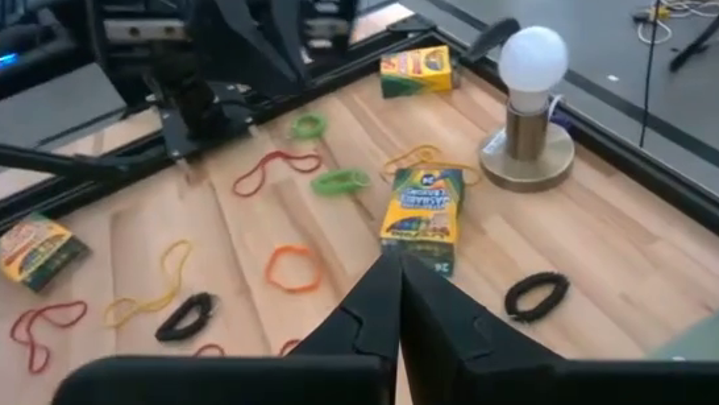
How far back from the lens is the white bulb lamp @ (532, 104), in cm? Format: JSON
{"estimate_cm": 39.7}

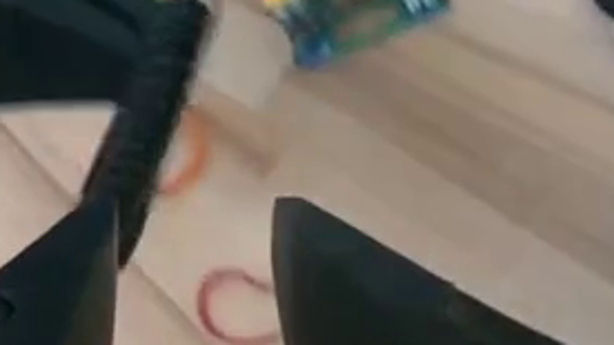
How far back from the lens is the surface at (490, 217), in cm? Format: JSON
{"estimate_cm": 28.6}

